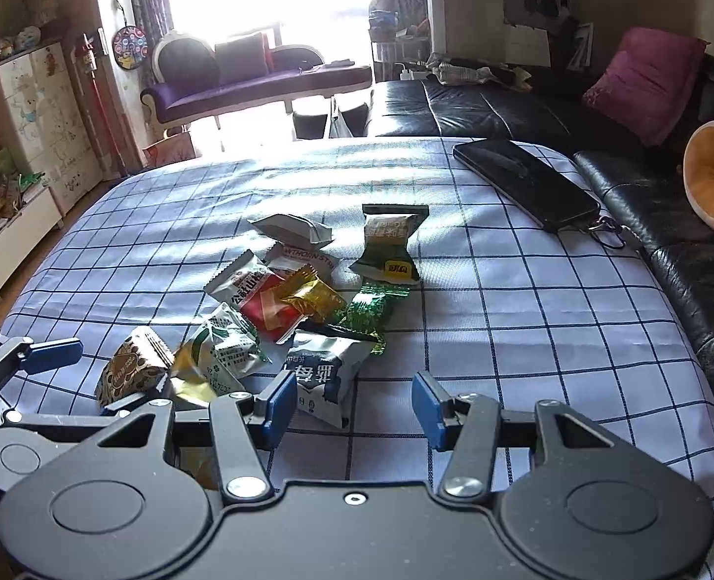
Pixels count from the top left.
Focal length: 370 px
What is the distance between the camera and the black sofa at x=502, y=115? approximately 122.0 cm
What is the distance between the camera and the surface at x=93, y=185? approximately 221.4 cm
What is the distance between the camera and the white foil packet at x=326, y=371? approximately 18.7 cm
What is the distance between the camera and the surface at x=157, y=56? approximately 210.2 cm
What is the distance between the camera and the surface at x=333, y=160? approximately 40.3 cm
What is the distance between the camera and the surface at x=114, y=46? approximately 173.6 cm
